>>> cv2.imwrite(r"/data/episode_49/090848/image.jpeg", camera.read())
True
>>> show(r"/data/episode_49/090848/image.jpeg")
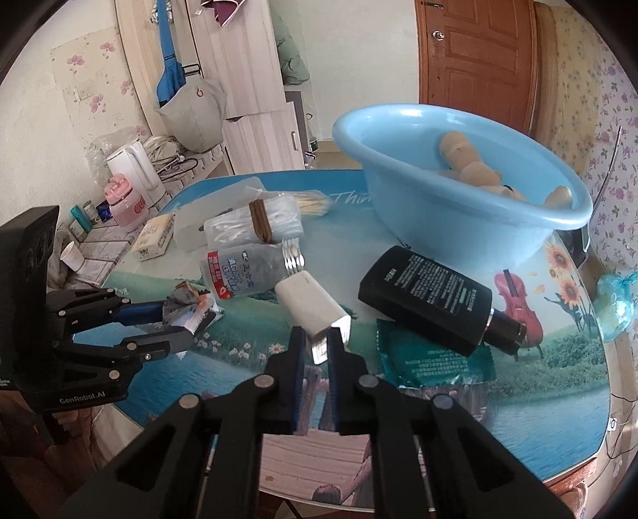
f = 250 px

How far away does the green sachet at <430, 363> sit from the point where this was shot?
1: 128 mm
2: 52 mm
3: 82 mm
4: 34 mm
1
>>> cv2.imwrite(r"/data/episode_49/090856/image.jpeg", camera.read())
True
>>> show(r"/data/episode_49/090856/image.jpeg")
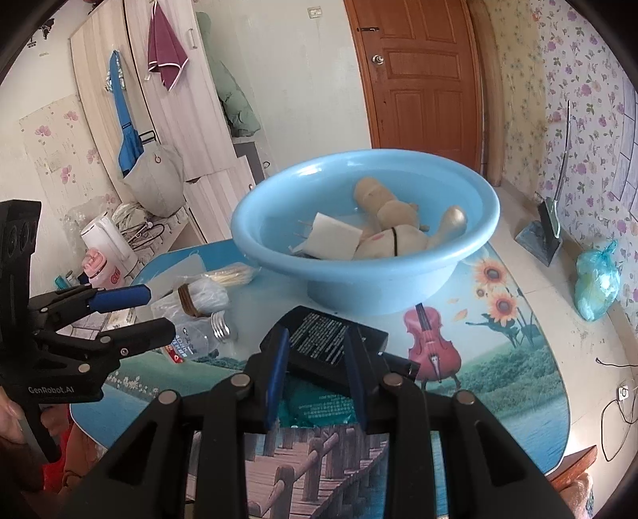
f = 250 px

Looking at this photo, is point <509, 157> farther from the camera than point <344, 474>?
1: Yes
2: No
1
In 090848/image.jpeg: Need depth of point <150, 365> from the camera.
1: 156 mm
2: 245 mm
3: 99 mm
1
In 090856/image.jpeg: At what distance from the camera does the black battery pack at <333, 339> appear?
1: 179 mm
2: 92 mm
1
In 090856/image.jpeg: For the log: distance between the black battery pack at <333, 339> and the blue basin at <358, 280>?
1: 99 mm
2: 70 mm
2
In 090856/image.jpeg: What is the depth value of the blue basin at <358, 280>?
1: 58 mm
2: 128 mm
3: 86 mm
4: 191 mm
2
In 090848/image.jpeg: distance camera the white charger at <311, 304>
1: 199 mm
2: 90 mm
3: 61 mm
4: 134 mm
4
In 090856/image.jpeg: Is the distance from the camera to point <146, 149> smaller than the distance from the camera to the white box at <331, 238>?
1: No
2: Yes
1
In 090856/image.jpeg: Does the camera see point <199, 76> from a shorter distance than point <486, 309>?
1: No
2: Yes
1
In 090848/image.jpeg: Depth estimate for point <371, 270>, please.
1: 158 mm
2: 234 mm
1
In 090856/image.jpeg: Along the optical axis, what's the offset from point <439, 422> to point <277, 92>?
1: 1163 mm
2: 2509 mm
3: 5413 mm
1
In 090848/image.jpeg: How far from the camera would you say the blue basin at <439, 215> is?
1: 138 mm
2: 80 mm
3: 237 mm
1
